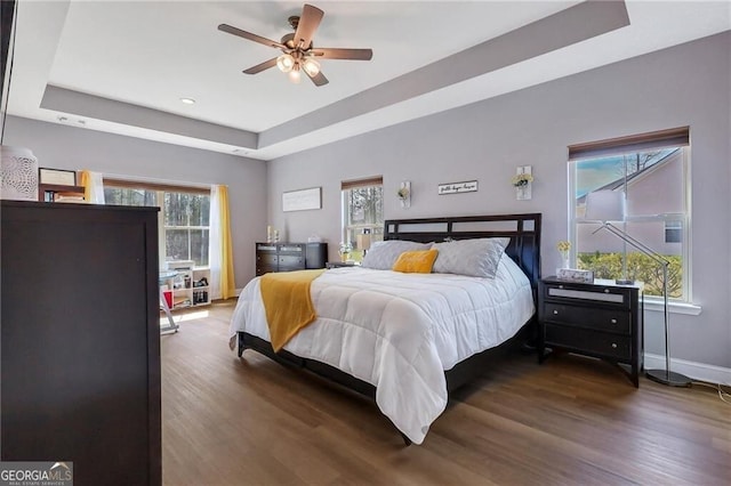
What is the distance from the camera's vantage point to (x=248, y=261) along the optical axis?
6664 millimetres

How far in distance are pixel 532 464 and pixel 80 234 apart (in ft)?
7.18

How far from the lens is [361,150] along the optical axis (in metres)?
5.14

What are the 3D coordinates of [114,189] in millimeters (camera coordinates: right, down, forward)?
(-3794, -804, 5121)

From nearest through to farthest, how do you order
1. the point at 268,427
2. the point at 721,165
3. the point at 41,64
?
the point at 268,427 < the point at 721,165 < the point at 41,64

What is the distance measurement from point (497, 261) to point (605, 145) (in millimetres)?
1494

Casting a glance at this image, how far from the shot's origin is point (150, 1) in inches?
101

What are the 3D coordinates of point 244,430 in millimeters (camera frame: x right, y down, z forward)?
(-729, 1137, 2047)

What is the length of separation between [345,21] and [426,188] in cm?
216

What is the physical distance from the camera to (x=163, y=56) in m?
3.31

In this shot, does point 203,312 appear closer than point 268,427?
No

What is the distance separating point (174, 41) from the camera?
10.1 feet

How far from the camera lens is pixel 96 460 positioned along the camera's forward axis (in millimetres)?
1086

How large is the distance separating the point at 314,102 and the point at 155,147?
2.80 m

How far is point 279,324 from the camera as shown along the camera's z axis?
272 cm

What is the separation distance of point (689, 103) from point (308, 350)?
11.7 feet

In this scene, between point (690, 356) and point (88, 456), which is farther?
point (690, 356)

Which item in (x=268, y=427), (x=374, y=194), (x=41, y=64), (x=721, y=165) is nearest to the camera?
(x=268, y=427)

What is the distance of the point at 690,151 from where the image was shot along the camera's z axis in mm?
2715

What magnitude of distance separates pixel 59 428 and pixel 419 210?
3.92 m

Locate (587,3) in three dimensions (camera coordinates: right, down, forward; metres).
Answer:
(1.69, -1.82, 2.58)

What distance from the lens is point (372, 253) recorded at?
3.93 metres

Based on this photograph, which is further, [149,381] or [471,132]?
[471,132]
